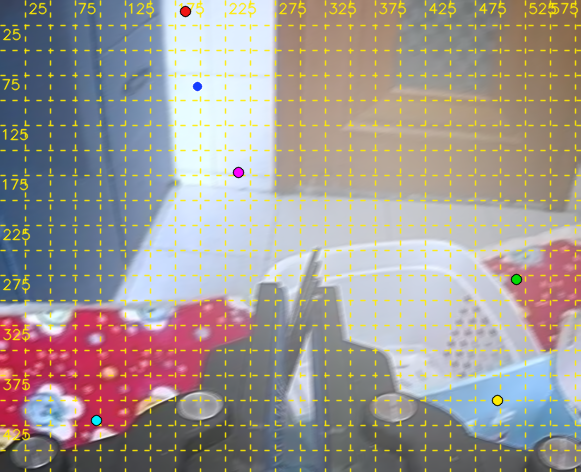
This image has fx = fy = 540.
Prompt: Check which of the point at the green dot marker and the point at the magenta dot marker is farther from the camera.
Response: The point at the magenta dot marker

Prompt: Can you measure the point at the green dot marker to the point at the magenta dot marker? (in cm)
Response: Around 119.9 cm

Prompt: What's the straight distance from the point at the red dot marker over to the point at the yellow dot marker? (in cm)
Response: Around 128.0 cm

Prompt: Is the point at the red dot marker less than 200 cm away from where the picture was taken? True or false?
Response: True

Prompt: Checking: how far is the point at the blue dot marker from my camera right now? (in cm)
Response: Around 137.5 cm

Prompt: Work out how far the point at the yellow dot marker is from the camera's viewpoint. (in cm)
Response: Around 18.5 cm

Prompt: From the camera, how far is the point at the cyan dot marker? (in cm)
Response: Around 30.7 cm

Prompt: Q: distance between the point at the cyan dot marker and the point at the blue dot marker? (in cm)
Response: Around 118.9 cm

